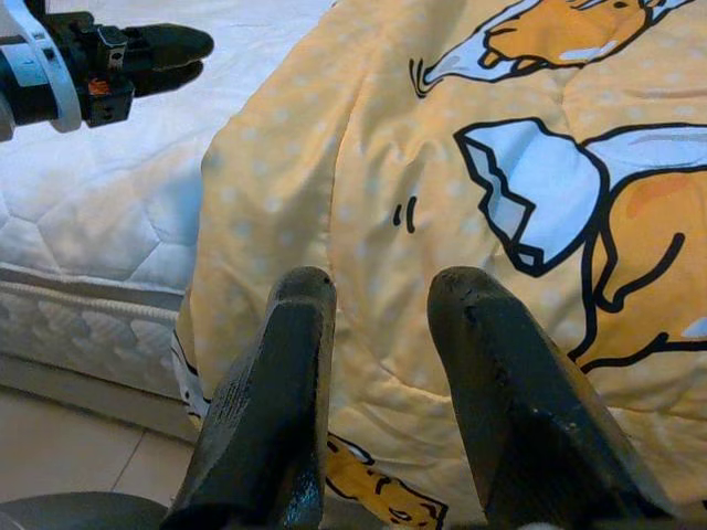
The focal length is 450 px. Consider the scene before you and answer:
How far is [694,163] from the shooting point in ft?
0.888

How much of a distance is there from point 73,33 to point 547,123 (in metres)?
0.308

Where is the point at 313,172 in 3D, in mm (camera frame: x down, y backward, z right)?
(-60, -301, -27)

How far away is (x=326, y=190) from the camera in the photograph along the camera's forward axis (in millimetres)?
300

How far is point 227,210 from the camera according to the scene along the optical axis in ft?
0.990

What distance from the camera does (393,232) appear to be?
289mm

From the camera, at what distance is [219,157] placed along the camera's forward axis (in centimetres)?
30.8

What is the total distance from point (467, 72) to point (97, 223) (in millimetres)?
364

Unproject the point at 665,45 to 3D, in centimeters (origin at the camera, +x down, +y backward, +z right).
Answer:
(-16.9, -34.6, 24.5)

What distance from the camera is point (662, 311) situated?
0.252 metres

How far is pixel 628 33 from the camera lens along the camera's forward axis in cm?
36.7

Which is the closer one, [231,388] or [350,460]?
[231,388]

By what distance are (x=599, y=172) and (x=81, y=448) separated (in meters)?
1.011

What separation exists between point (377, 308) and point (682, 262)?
18.1cm

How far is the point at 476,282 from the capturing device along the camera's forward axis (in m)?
0.089

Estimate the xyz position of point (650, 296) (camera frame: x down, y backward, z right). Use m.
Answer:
(0.020, -0.254, 0.171)

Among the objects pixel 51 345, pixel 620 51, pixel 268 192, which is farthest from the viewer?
pixel 51 345

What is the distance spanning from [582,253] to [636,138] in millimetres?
97

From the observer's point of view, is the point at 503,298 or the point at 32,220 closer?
the point at 503,298

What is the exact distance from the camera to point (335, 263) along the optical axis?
0.302 m

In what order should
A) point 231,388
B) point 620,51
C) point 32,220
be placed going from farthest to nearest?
point 32,220, point 620,51, point 231,388

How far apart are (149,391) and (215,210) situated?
39.7 centimetres
